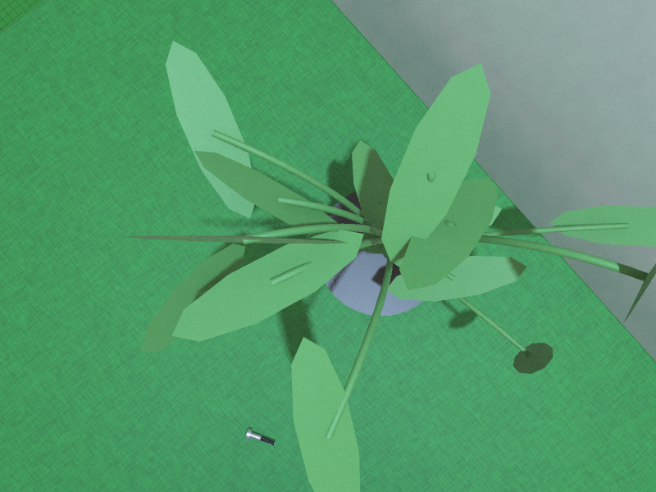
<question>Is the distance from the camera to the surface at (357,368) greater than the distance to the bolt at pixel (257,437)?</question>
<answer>no</answer>
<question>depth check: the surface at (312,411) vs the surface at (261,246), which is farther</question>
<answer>surface at (261,246)</answer>
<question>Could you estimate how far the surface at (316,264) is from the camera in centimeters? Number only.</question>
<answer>29.3</answer>
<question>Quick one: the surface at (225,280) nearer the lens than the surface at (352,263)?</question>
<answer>yes</answer>
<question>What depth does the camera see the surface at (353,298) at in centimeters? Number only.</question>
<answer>54.7</answer>
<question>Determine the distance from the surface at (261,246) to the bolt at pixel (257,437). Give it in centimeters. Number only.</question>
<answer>20.1</answer>
